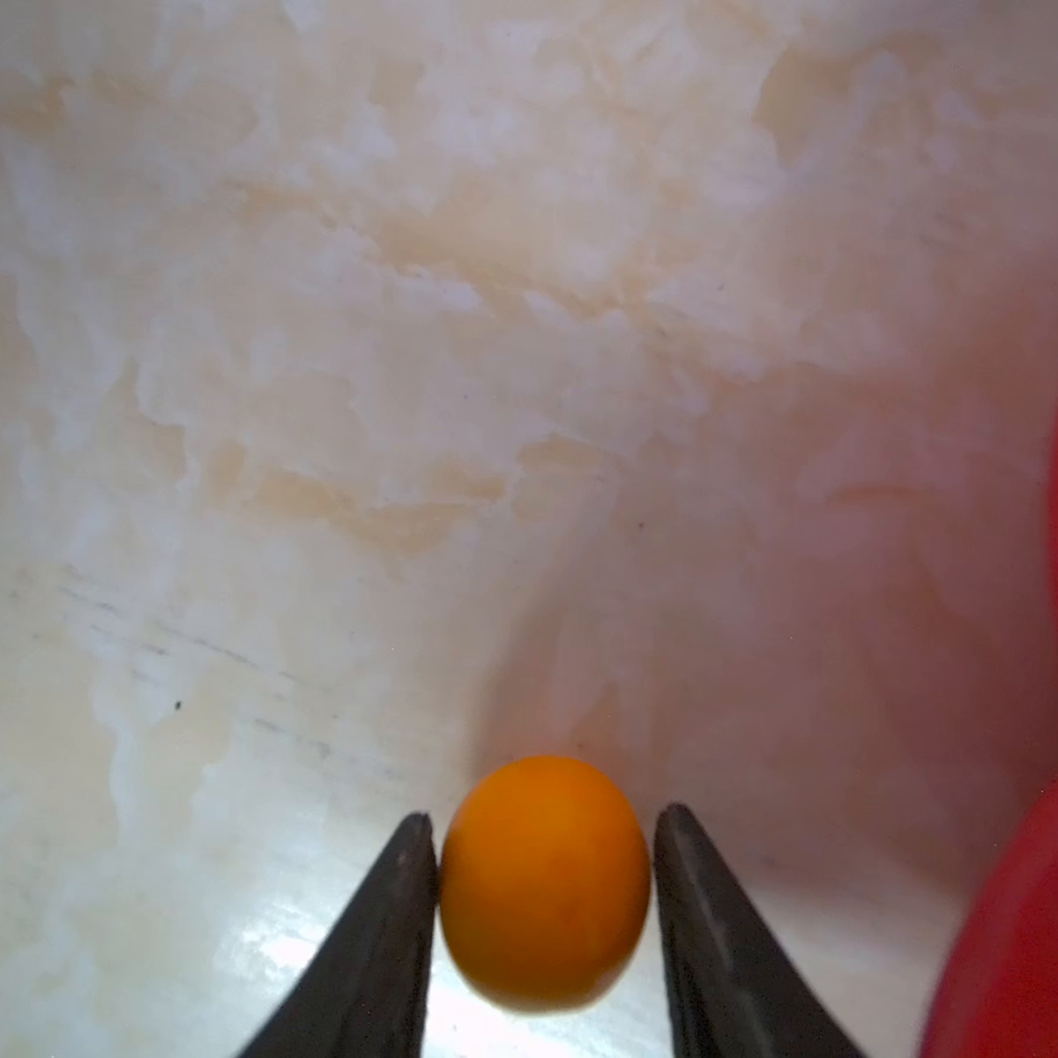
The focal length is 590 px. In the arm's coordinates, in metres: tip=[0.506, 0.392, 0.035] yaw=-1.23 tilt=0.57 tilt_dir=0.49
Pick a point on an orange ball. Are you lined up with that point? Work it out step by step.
Orange ball: pixel (542, 884)
Spot straight below the gripper: (539, 841)
Gap right in the image ≈ 0.003 m
Gap up in the image ≈ 0.001 m
Image right, in the arm's axes = (cos(yaw), sin(yaw)) = (cos(-1.23), sin(-1.23)) = (0.334, -0.942)
Image up, in the arm's axes = (-sin(yaw), cos(yaw)) = (0.942, 0.334)
Move = gap right * image right + gap up * image up = 0.003 * (0.334, -0.942) + 0.001 * (0.942, 0.334) = (0.002, -0.002) m
Target = tip + move = (0.506, 0.392) + (0.002, -0.002) = (0.508, 0.390) m
Distance to move = sqrt(0.002^2 + (-0.002)^2) = 0.003 m
Lined up (within 0.02 m)? 0.003 < 0.02, so yes
